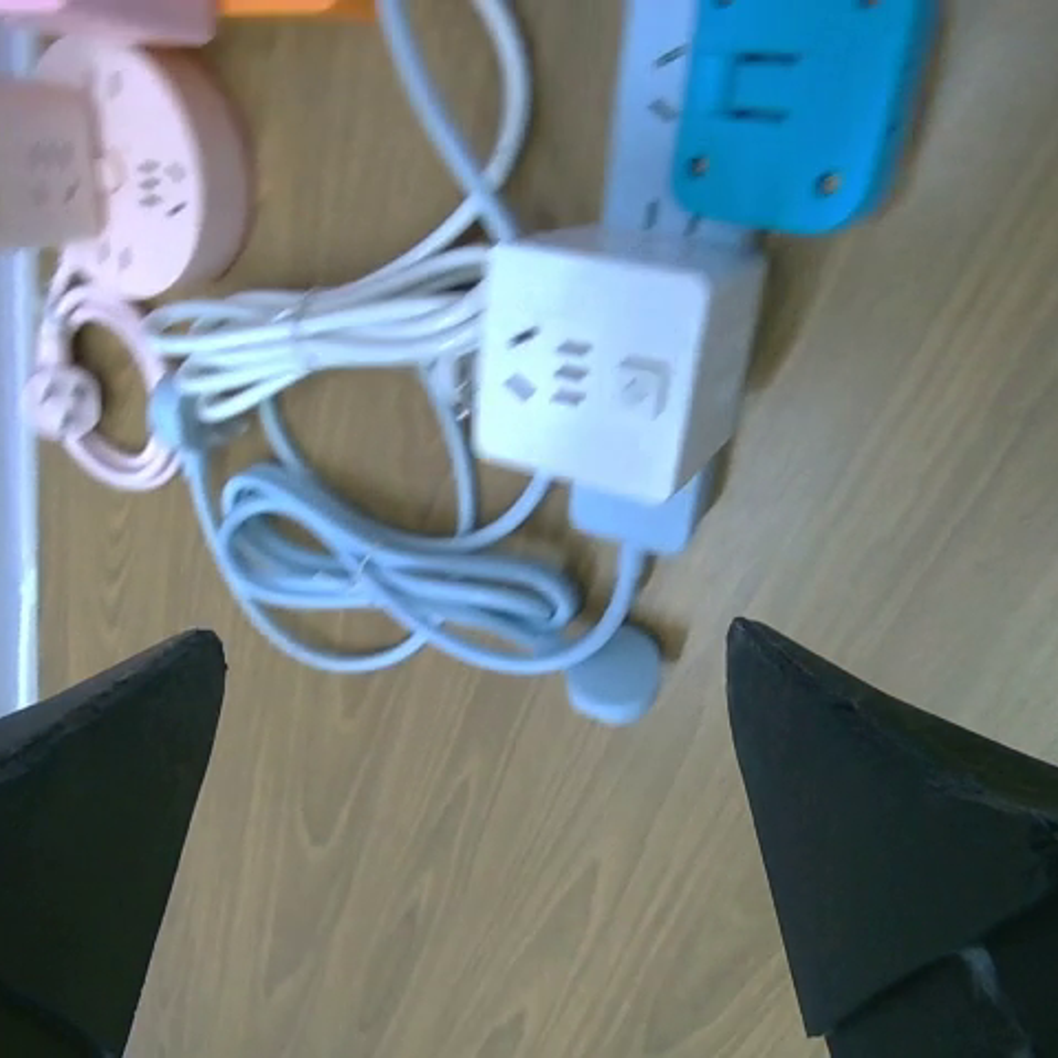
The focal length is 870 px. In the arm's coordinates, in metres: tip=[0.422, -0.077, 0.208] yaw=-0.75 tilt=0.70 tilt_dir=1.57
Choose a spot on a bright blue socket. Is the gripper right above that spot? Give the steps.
Bright blue socket: pixel (794, 98)
Where the gripper would land: (660, 492)
Offset right in the image: about 0.016 m
Offset up in the image: about 0.093 m
Image right, in the arm's axes = (cos(yaw), sin(yaw)) = (cos(-0.75), sin(-0.75)) = (0.732, -0.682)
Image up, in the arm's axes = (-sin(yaw), cos(yaw)) = (0.682, 0.732)
Move = offset right * image right + offset up * image up = 0.016 * (0.732, -0.682) + 0.093 * (0.682, 0.732) = (0.075, 0.057) m
Goal = tip + move = (0.422, -0.077) + (0.075, 0.057) = (0.497, -0.020) m
Distance to move = sqrt(0.075^2 + 0.057^2) = 0.094 m
Lined up (within 0.02 m)? 0.094 >= 0.02, so no
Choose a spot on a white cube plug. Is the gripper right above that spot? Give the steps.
White cube plug: pixel (616, 366)
Where the gripper would land: (660, 492)
Offset right in the image: about -0.013 m
Offset up in the image: about 0.032 m
Image right, in the arm's axes = (cos(yaw), sin(yaw)) = (cos(-0.75), sin(-0.75)) = (0.732, -0.682)
Image up, in the arm's axes = (-sin(yaw), cos(yaw)) = (0.682, 0.732)
Move = offset right * image right + offset up * image up = -0.013 * (0.732, -0.682) + 0.032 * (0.682, 0.732) = (0.012, 0.032) m
Goal = tip + move = (0.422, -0.077) + (0.012, 0.032) = (0.434, -0.045) m
Distance to move = sqrt(0.012^2 + 0.032^2) = 0.034 m
Lined up (within 0.02 m)? 0.034 >= 0.02, so no
